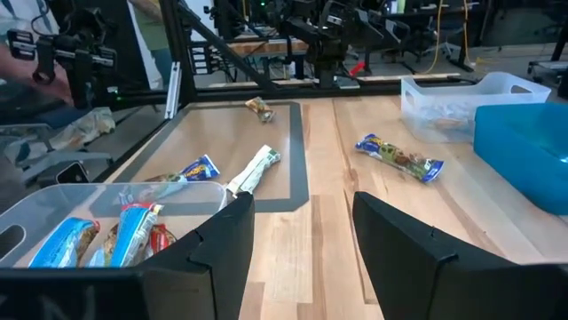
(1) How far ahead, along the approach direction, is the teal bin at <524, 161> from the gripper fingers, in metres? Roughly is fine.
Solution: Roughly 0.23m.
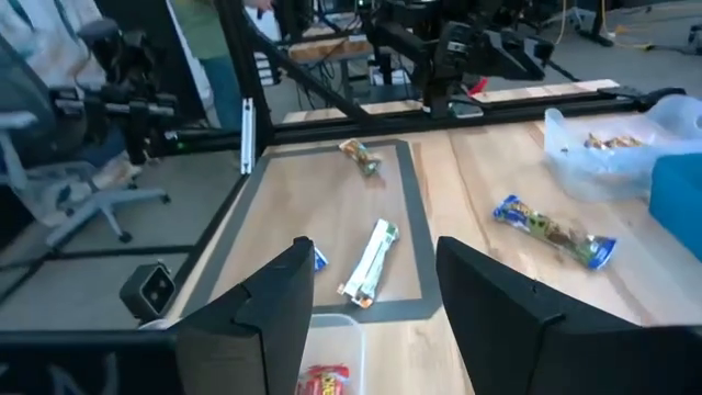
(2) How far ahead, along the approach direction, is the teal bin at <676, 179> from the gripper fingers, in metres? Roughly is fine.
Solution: Roughly 0.27m.
